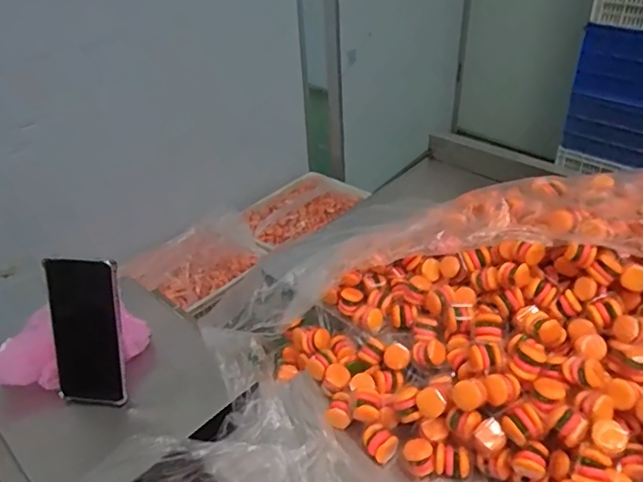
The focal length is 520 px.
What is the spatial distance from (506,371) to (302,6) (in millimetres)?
1763

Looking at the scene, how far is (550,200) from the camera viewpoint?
0.665 metres

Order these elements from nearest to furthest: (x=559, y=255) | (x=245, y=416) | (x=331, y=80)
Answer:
(x=245, y=416)
(x=559, y=255)
(x=331, y=80)

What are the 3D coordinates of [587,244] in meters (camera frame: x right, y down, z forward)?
(0.304, 0.003, 0.578)

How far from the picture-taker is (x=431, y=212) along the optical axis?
697 mm

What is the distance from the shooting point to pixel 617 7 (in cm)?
178.1

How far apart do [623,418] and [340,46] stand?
66.52 inches

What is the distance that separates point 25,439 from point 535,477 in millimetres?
556

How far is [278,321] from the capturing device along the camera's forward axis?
0.662 meters

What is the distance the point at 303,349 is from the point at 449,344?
0.637 ft

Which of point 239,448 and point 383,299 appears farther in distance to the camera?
point 383,299

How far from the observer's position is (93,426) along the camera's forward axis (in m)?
0.594

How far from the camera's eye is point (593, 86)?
6.448 ft

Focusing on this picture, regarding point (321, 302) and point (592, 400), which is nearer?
point (592, 400)

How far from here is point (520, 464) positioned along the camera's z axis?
1.594ft

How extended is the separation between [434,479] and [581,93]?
1.926m

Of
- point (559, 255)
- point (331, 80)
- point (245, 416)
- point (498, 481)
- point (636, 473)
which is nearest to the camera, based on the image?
point (636, 473)

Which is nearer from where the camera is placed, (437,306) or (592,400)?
(592,400)

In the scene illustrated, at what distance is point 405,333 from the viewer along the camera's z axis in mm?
640

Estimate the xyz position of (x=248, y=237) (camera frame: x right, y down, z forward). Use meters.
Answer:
(-0.241, -0.010, 1.717)

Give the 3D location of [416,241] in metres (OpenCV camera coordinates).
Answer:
(0.123, 0.001, 0.660)

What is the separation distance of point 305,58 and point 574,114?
1111 millimetres

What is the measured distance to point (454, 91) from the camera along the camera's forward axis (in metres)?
2.689
